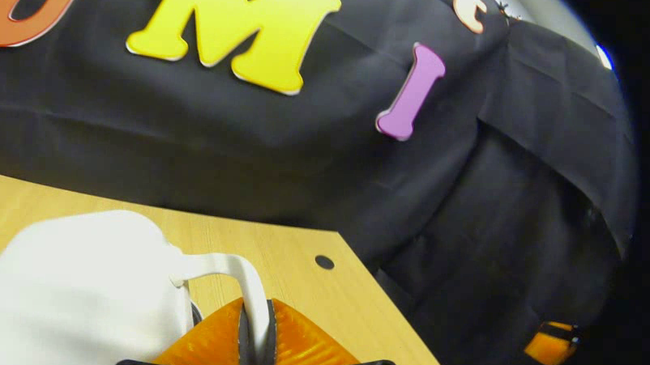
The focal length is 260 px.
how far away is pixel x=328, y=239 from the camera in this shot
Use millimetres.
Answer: roughly 763 millimetres
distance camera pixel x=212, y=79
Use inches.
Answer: roughly 16.6 inches
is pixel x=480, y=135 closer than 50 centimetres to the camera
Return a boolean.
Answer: false
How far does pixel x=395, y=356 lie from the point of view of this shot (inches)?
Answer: roughly 16.7 inches
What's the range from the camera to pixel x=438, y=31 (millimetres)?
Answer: roughly 610 millimetres
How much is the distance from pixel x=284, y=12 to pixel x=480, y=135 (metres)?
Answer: roughly 0.820 metres
